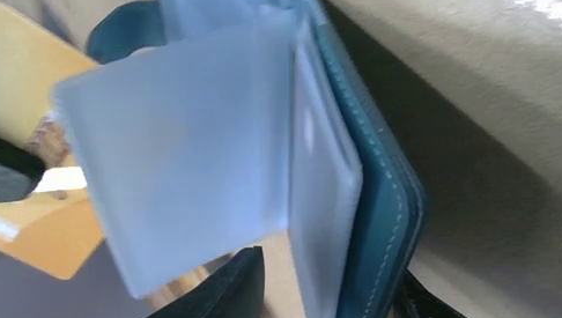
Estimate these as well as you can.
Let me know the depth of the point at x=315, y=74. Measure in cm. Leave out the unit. 11.3
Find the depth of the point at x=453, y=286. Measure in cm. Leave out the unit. 14.0
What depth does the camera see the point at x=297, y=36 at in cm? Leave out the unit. 12.2
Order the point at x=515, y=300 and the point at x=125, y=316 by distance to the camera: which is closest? point at x=515, y=300
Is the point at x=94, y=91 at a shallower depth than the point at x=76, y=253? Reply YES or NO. YES
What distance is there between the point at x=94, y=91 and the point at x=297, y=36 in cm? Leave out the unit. 4.7
